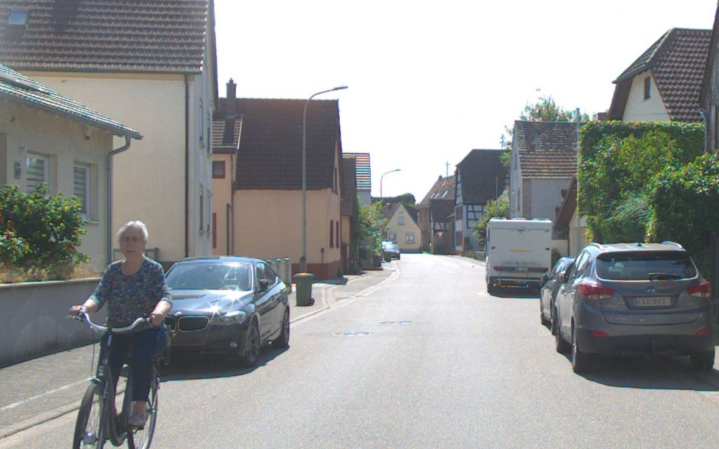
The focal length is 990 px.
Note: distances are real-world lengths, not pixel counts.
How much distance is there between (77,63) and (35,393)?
65.6 feet

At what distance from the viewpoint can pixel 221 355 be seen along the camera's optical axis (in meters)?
13.6

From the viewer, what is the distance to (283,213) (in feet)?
163

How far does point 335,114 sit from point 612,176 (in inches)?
1128

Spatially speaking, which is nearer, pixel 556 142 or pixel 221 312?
pixel 221 312

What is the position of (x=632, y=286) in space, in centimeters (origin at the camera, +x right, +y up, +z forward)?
(341, -74, 1208)

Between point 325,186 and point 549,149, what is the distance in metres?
23.1

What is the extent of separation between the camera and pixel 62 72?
29.8 meters

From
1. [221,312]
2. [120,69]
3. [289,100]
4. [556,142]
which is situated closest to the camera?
[221,312]

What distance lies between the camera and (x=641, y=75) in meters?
39.4

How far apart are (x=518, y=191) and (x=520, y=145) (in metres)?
3.02

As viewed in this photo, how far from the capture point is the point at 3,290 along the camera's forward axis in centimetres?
1383

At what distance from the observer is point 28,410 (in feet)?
34.8

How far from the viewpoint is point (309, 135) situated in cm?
5160

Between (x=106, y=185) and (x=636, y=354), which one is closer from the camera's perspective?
(x=636, y=354)

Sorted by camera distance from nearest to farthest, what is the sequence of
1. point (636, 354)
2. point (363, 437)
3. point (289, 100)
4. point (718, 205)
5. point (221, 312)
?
1. point (363, 437)
2. point (636, 354)
3. point (221, 312)
4. point (718, 205)
5. point (289, 100)

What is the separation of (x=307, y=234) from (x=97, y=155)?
2606 cm

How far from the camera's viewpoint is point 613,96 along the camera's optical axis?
4097cm

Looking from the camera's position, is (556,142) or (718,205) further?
(556,142)

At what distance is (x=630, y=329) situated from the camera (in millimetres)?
11995

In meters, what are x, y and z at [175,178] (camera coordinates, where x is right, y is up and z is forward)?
(-5.47, 1.31, 30.16)

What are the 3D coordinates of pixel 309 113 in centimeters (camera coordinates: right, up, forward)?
(-259, 556, 5248)

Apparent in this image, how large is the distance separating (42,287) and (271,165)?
35305 millimetres
